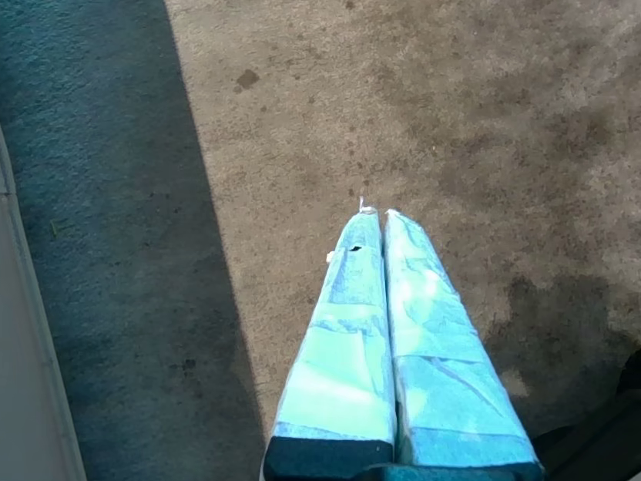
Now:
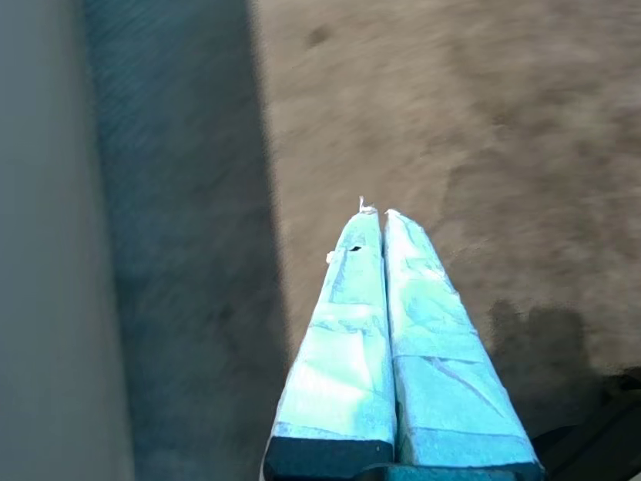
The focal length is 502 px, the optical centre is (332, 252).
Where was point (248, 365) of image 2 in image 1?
[217, 411]
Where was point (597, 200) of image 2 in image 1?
[542, 208]
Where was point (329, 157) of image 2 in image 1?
[271, 197]
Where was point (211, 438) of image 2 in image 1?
out of view
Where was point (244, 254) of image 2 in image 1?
[200, 303]
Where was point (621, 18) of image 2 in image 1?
[543, 26]
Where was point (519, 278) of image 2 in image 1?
[474, 295]
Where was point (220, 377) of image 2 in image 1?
[191, 426]
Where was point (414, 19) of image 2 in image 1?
[338, 52]
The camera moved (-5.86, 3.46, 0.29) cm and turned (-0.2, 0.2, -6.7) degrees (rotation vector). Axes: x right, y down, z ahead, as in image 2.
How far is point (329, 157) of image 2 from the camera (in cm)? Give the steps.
In image 1: (271, 197)
Lens distortion: small
Corrected for the turn = (271, 197) rotated by (0.2, -0.2, 6.7) degrees = (276, 188)
Shift in x = 276 − 329 = -53 px
Pixels from centre = 276 − 332 = -56 px
Depth = (focal length × move right − pixels from centre × move ahead) / shift = (502 × (-5.86) − (-56) × 0.29) / (-53) = (-2941.72 − (-16.24)) / (-53) = -2925.48 / (-53) = 55.2 cm
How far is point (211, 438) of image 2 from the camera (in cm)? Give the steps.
In image 1: out of view, so can't triangulate
Depth ≈ 56.9 cm
